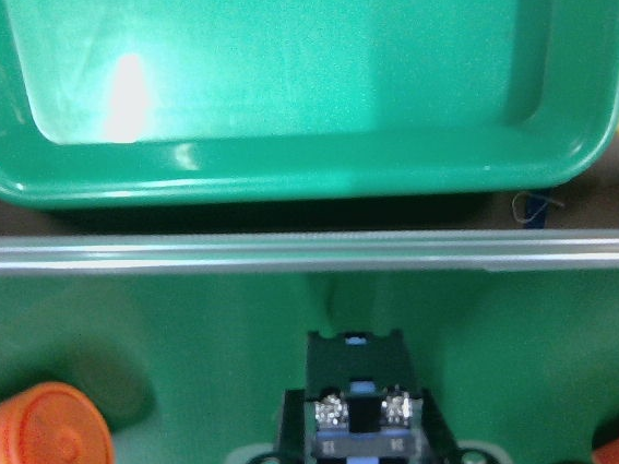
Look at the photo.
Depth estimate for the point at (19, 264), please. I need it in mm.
Around 164 millimeters.

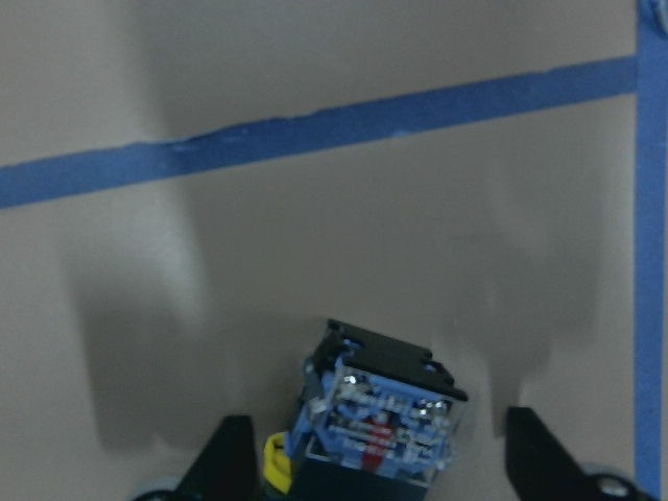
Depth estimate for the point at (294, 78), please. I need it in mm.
Around 121 millimeters.

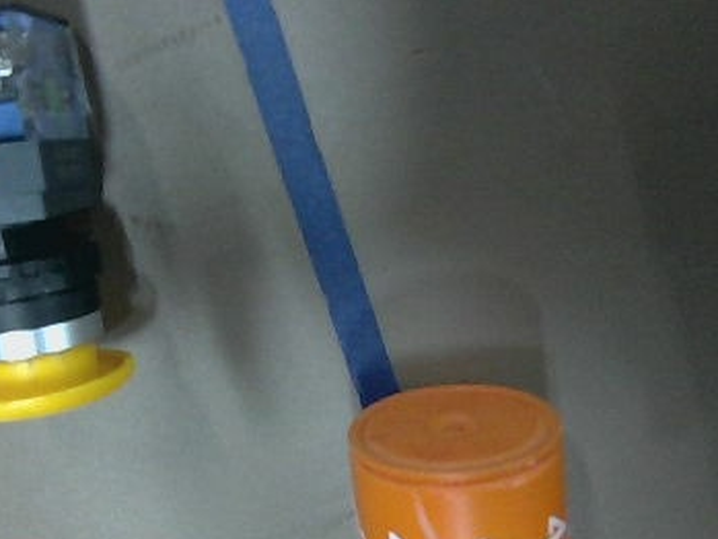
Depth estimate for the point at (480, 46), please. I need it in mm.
Around 208 millimeters.

